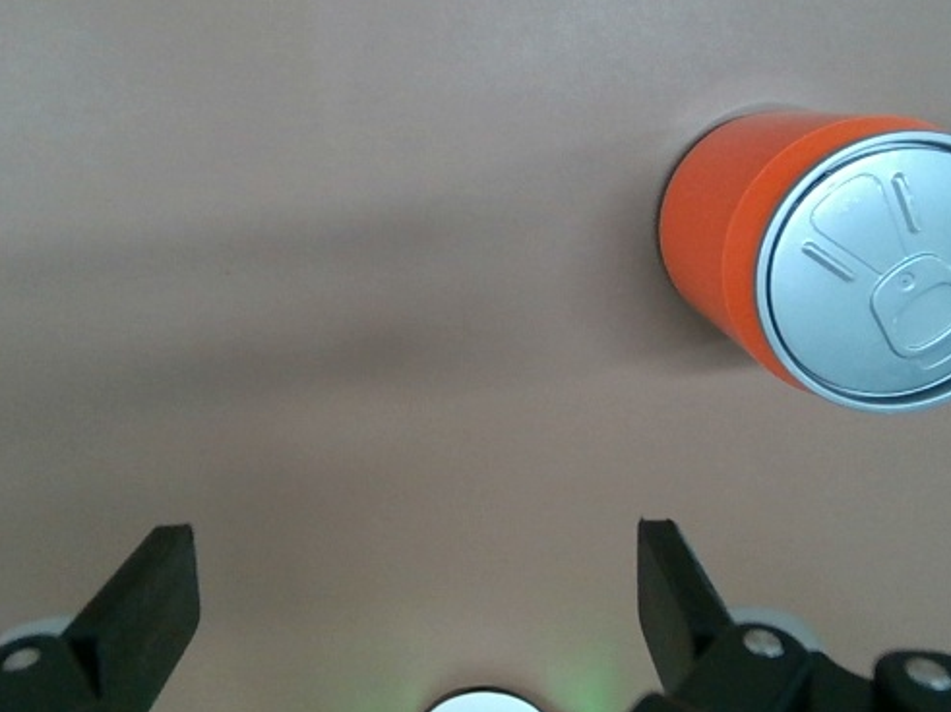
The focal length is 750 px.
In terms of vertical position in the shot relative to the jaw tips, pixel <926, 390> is further up.
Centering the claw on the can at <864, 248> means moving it 0.238 m to the right and 0.036 m up.
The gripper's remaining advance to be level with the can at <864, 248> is 0.262 m.
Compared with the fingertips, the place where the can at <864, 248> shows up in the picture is higher.
